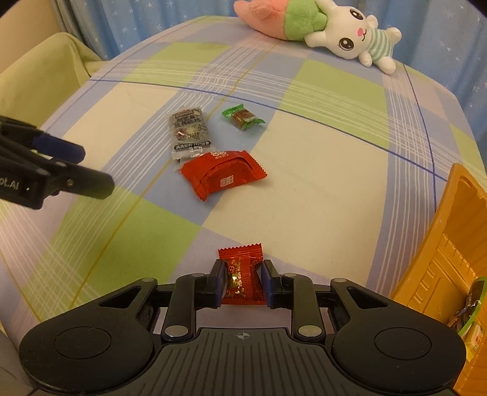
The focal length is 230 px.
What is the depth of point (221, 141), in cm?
23.7
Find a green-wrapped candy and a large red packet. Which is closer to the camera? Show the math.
Green-wrapped candy: pixel (243, 117), depth ≈ 23.6 cm
Large red packet: pixel (223, 177), depth ≈ 19.4 cm
Compare the depths: 19.4 < 23.6
Closer to the camera: large red packet
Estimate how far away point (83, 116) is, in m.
0.288
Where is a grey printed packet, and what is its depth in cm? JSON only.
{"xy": [189, 134], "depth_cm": 21.6}
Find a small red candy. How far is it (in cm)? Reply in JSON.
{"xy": [242, 274], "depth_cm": 14.0}
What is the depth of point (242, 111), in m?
0.241
